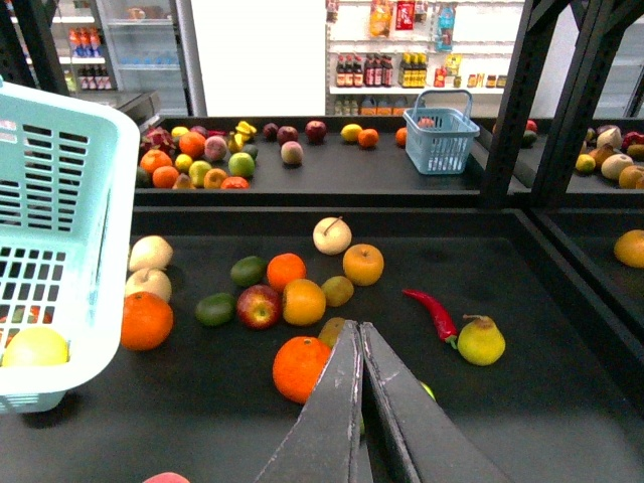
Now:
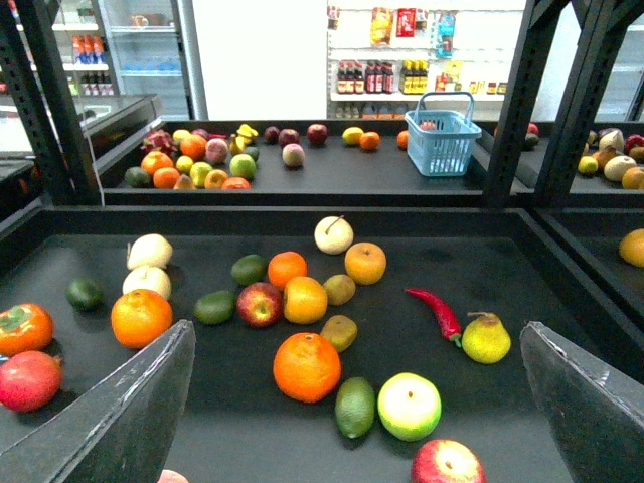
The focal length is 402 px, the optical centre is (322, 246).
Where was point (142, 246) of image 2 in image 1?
[143, 247]
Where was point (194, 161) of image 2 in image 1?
[193, 159]
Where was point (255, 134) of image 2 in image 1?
[253, 131]
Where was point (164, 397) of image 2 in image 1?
on the gripper
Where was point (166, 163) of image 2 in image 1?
[165, 161]
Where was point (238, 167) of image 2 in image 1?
[237, 166]
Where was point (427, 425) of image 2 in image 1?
hidden
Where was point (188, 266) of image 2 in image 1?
[188, 267]
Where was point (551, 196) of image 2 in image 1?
[548, 196]
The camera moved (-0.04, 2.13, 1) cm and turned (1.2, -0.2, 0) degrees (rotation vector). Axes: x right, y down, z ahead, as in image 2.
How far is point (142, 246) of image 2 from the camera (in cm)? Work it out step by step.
Match in image 1: (143, 247)
Lens distortion: small
Without the rotation = (143, 247) rotated by (-1.2, 0.2, 0) degrees = (145, 255)
Parallax in y = 255 - 246 = 9 px, too small to triangulate
Depth ≈ 85.6 cm
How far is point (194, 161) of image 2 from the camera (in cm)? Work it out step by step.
Match in image 1: (193, 159)
Lens distortion: small
Without the rotation = (193, 159) rotated by (-1.2, 0.2, 0) degrees = (195, 168)
Parallax in y = 168 - 161 = 7 px, too small to triangulate
Depth ≈ 145.0 cm
